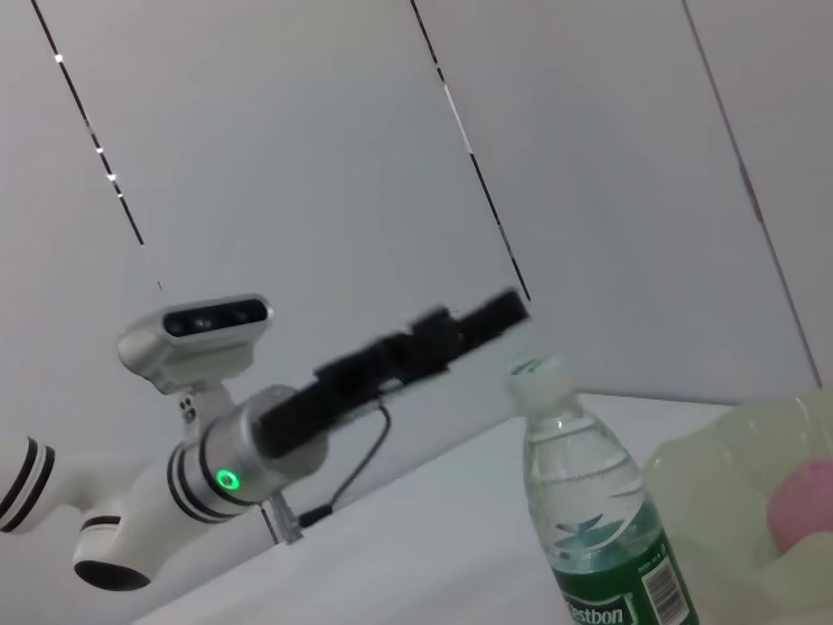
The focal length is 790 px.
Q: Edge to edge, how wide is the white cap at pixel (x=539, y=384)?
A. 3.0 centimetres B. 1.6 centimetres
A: A
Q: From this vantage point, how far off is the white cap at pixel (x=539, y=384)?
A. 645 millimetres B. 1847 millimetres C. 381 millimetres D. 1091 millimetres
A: C
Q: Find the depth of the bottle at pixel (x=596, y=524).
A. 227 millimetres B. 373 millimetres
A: B
